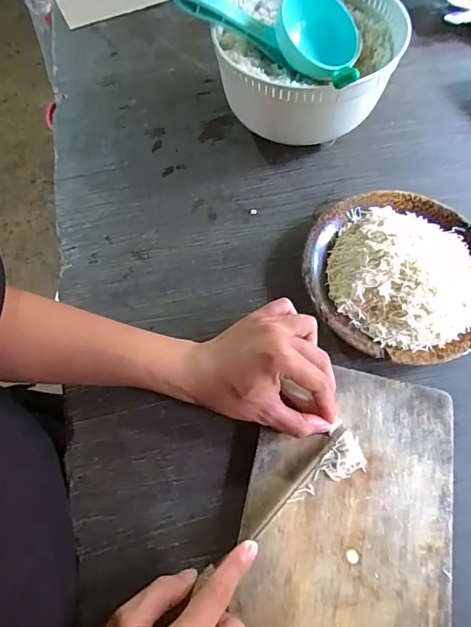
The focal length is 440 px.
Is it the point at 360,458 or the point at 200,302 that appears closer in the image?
the point at 360,458

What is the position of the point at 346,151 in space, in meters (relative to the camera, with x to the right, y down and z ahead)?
(0.134, -0.199, 0.523)

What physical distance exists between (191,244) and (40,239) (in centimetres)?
139.2

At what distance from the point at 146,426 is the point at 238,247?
8.19 inches

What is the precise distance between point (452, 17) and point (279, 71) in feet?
1.024

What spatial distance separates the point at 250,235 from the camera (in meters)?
0.483

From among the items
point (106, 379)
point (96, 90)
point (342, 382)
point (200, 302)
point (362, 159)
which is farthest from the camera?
point (96, 90)

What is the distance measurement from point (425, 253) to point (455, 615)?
29.0 centimetres

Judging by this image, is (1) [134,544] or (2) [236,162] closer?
(1) [134,544]

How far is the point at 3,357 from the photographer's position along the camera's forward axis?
13.26 inches

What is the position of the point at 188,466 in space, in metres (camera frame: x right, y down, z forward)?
(-0.043, 0.132, 0.392)

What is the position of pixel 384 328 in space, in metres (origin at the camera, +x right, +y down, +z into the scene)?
(0.135, 0.011, 0.411)

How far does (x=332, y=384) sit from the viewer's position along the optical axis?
1.227ft

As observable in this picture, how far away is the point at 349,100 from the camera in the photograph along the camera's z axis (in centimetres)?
43.1

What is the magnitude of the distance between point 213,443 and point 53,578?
16.3cm

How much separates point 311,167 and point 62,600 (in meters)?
0.489

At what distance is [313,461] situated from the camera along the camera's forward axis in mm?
380

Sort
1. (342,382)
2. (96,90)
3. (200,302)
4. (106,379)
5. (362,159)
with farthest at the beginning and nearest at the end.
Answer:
(96,90)
(362,159)
(200,302)
(342,382)
(106,379)

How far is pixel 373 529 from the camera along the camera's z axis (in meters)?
0.363

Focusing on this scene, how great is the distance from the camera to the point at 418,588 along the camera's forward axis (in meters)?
0.348

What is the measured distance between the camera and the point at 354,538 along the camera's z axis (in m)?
0.361

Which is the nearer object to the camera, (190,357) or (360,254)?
(190,357)

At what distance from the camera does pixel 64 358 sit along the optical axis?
1.145 ft
